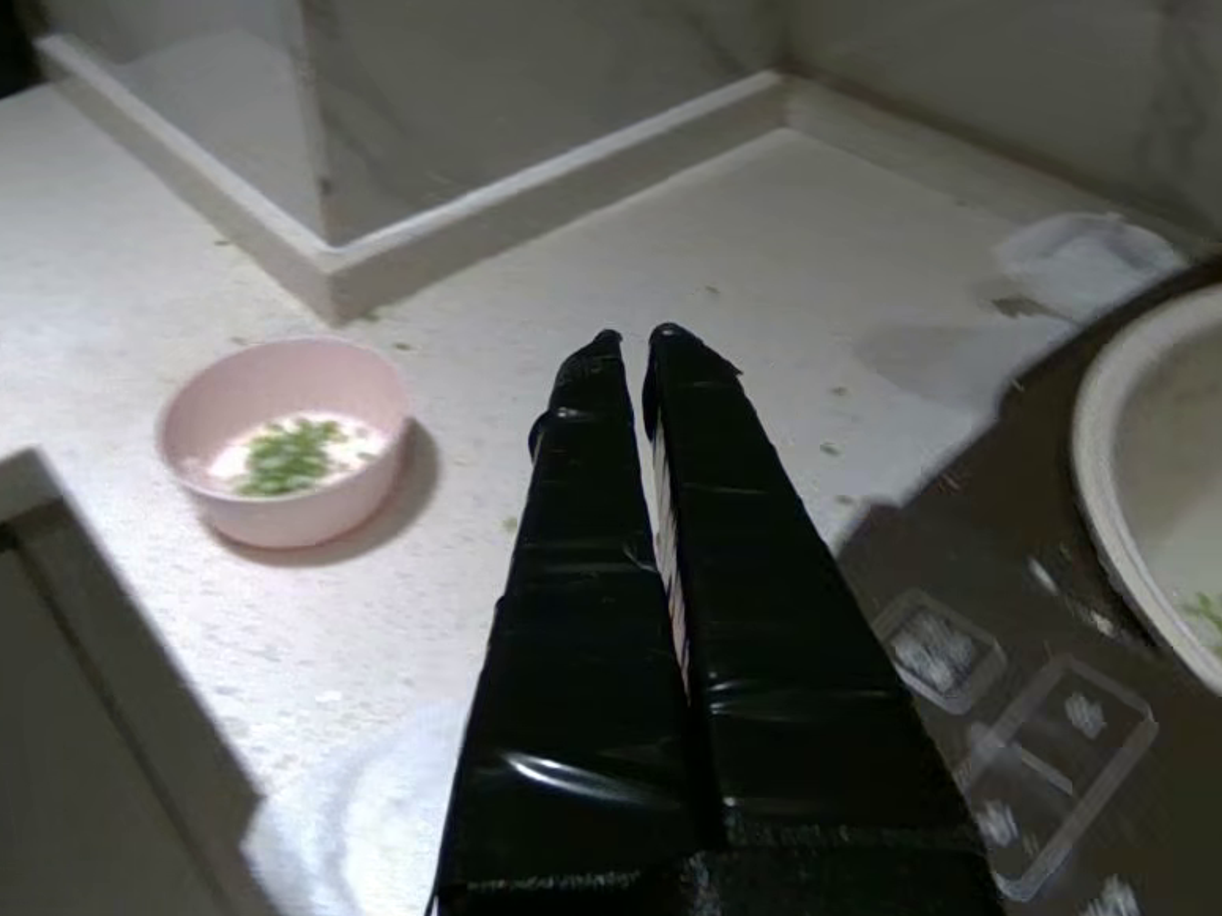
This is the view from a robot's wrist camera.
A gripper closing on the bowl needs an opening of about 0.119m.
